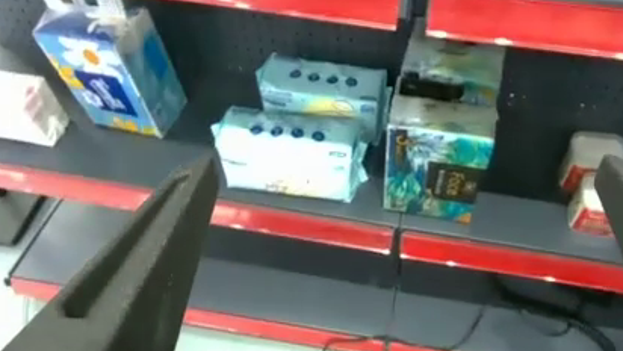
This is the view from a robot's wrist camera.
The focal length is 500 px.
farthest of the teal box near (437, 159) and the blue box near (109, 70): the blue box
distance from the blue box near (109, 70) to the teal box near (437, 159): 484 mm
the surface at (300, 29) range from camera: 819 mm
